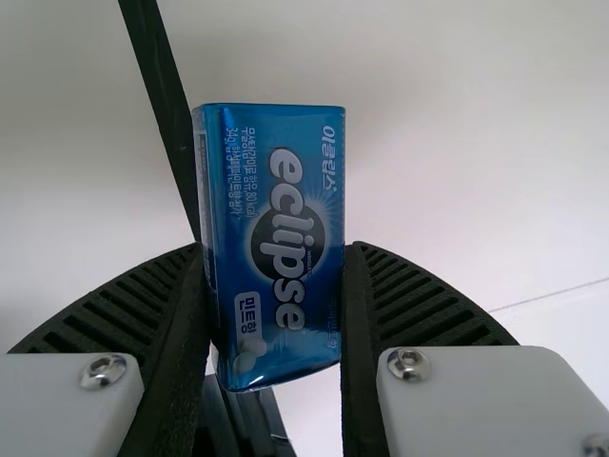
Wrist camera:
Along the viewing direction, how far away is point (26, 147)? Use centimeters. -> around 18.9 centimetres
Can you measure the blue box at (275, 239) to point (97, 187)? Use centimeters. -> around 14.4 centimetres
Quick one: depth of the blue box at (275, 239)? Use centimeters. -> around 9.5 centimetres
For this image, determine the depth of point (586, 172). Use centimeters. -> around 21.0 centimetres
